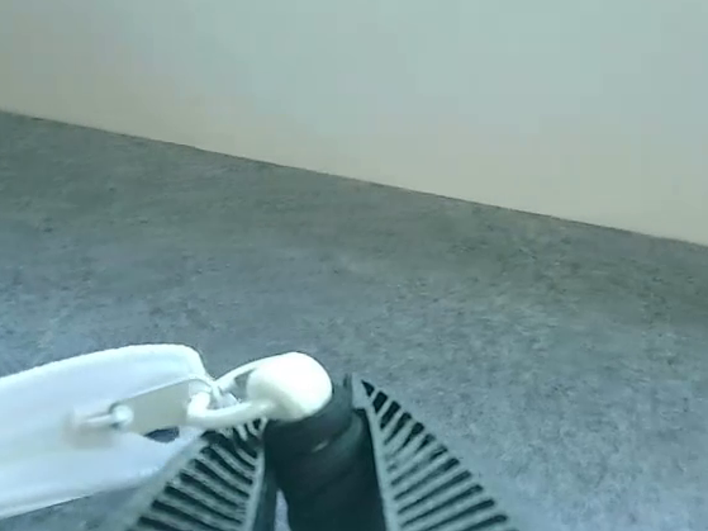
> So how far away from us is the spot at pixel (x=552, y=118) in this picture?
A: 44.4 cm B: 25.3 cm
A
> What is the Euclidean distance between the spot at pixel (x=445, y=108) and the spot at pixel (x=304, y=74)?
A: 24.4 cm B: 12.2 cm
B
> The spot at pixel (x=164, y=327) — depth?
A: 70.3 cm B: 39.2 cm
B
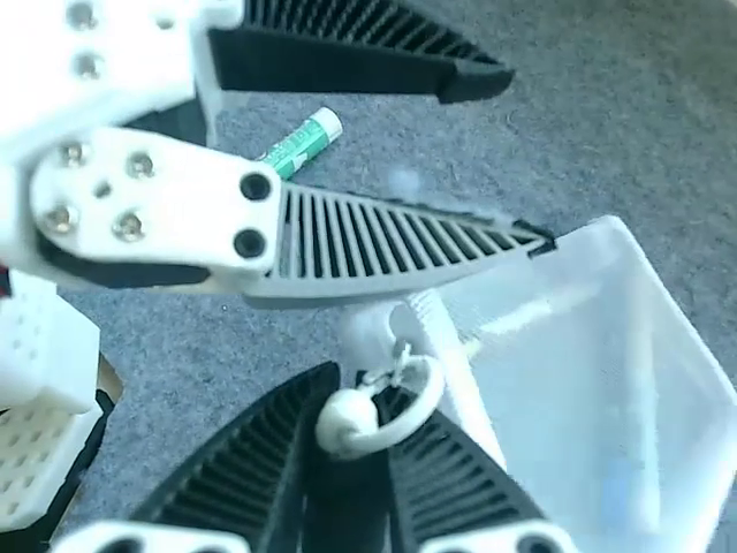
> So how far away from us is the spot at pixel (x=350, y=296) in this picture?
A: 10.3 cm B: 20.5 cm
A
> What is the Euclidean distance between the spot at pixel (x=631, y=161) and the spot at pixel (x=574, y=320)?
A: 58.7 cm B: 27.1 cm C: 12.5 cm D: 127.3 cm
C
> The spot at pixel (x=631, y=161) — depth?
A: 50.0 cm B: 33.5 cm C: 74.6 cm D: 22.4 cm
B
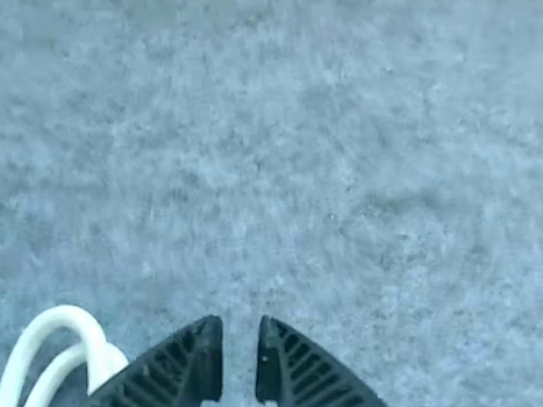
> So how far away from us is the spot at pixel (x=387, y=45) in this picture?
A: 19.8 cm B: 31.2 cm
A
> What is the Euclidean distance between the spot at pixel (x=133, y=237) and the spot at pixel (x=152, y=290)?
1.8 cm.
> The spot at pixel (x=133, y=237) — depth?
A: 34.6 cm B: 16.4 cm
B
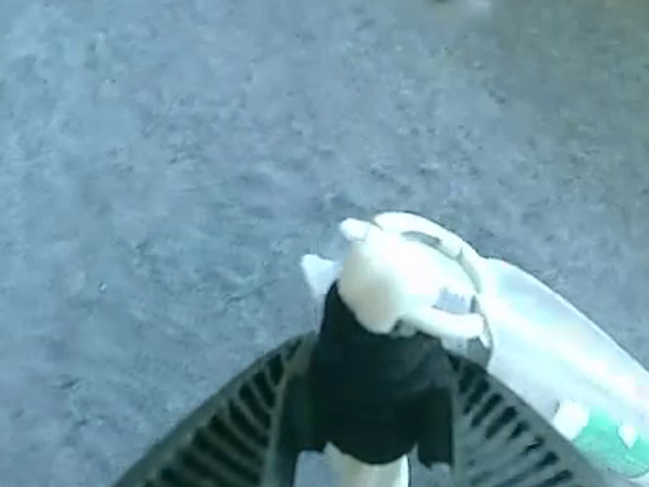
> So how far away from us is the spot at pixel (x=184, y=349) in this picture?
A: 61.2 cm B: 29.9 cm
B
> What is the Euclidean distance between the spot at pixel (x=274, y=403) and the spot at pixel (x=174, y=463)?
1.9 cm.
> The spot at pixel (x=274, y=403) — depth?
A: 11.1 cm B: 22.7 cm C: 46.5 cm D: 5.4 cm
A
